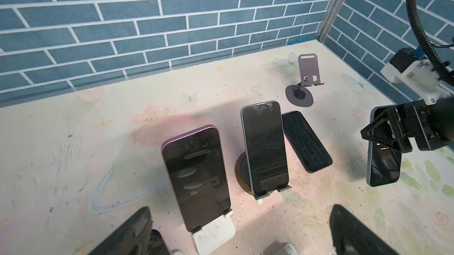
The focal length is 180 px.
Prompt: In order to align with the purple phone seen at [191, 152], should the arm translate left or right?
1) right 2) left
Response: 2) left

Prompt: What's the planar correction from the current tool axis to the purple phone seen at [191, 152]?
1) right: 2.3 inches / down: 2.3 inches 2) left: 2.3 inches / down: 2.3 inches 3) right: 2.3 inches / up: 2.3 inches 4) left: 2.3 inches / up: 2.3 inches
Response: 2) left: 2.3 inches / down: 2.3 inches

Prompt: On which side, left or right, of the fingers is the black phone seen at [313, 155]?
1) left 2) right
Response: 2) right

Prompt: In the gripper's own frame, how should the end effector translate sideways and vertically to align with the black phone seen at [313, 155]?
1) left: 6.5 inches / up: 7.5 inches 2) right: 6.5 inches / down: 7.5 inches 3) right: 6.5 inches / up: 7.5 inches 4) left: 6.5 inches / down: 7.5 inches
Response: 2) right: 6.5 inches / down: 7.5 inches

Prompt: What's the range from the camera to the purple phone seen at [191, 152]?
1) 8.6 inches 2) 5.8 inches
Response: 1) 8.6 inches

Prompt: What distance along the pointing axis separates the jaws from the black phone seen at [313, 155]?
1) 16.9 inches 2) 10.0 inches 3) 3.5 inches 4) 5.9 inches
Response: 2) 10.0 inches

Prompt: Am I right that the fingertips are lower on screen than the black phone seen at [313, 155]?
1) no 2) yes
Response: 2) yes

